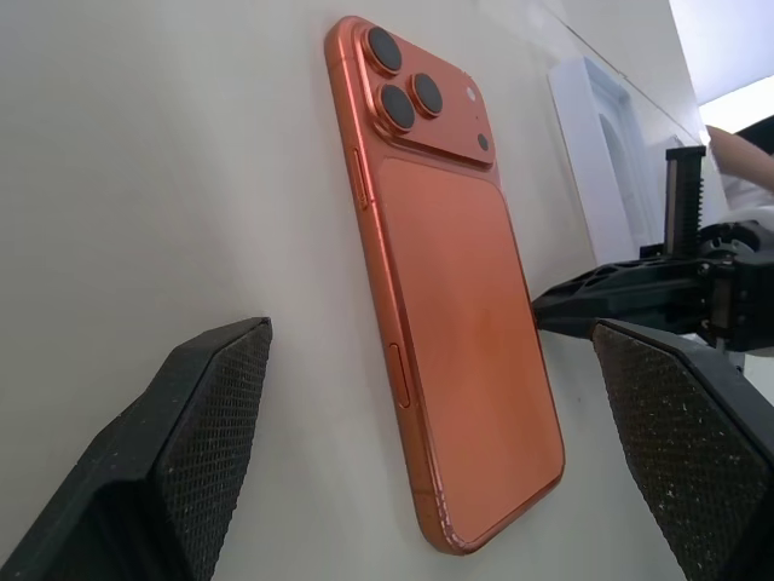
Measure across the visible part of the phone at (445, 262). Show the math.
True span ≈ 15.0 cm
Endpoints: (401, 39), (500, 531)
Span in the image = √((500 - 401)² + (531 - 39)²) = 502 px
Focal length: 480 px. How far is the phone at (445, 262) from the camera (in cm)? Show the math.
Depth = focal length · true span / span in the image = 480 · 15.0 / 502 = 14.3 cm
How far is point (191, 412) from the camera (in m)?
0.06
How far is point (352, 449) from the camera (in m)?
0.11
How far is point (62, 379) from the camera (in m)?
0.08
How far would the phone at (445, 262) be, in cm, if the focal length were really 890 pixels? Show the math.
Depth = focal length · true span / span in the image = 890 · 15.0 / 502 = 26.6 cm
